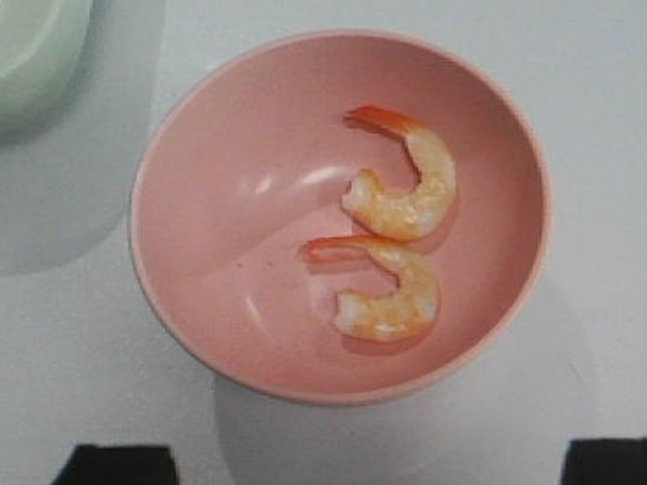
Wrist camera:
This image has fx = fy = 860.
(1) Ranking pixel x=549, y=37 and the pink bowl @ x=206, y=276 by distance from the camera, which comes out farther?
[A] pixel x=549, y=37 [B] the pink bowl @ x=206, y=276
Solution: A
(2) Let me know the depth of pixel x=537, y=86.
[A] 36.2 cm [B] 67.0 cm [C] 123.8 cm [D] 19.6 cm
Solution: A
(3) For this image, determine the depth of pixel x=612, y=296.
[A] 31.7 cm [B] 16.3 cm
Solution: A
(4) For this photo, is pixel x=164, y=484 or pixel x=433, y=463 closer to the camera?
[A] pixel x=433, y=463 [B] pixel x=164, y=484
Solution: B
(5) Depth estimate for pixel x=489, y=471, please.
[A] 63.7 cm [B] 29.3 cm
Solution: B
(6) distance from pixel x=164, y=484 to the pink bowl @ x=206, y=276?
[A] 43.0 cm [B] 20.6 cm [C] 9.8 cm
Solution: B
(7) From the camera, how far is pixel x=27, y=120?
[A] 34.1 cm [B] 20.7 cm
Solution: A
